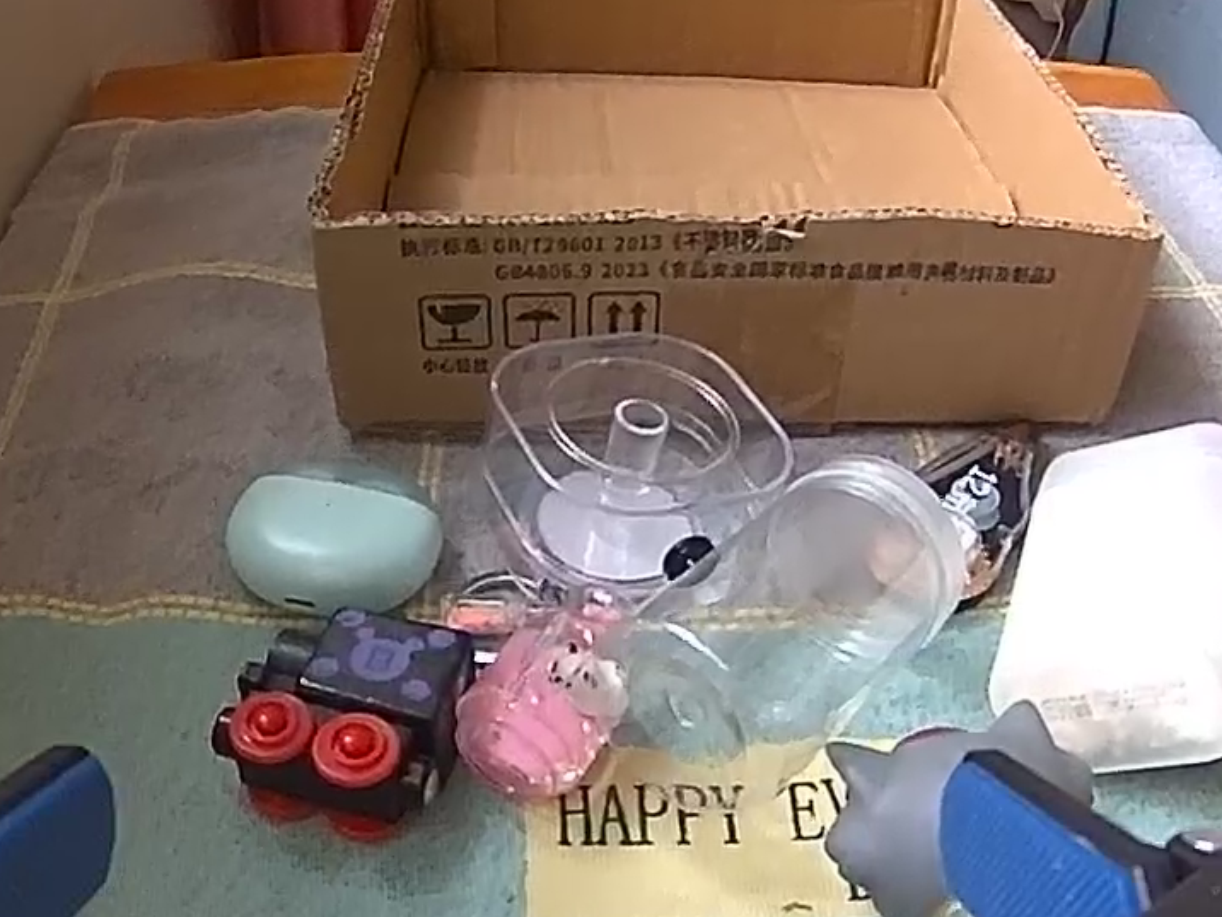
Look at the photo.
### Please work out how wide the pink toy is. Use centimeters. A rough figure will do. Tell me briefly.
Looks like 3 cm.

### From end to end, how long is the pink toy (centimeters)? A rough figure will do. Answer in a sentence.
It's about 5 cm long.

### depth from camera for the cardboard box
Use centimeters. A rough figure will do. Tell me briefly.
Close to 50 cm.

